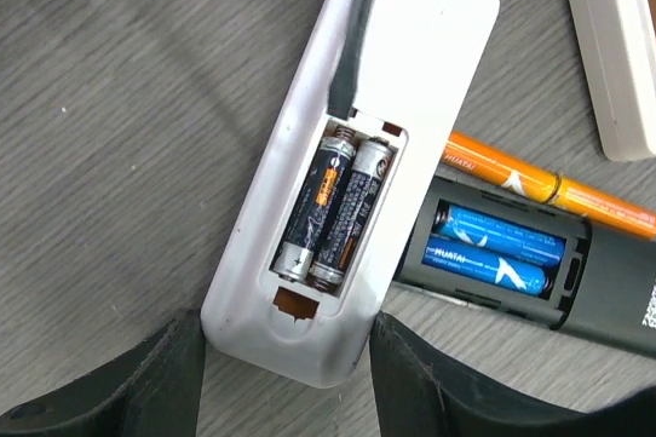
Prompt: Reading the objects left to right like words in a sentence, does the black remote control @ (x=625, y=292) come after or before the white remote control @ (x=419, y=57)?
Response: After

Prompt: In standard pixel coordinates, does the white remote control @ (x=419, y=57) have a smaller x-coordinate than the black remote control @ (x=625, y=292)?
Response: Yes

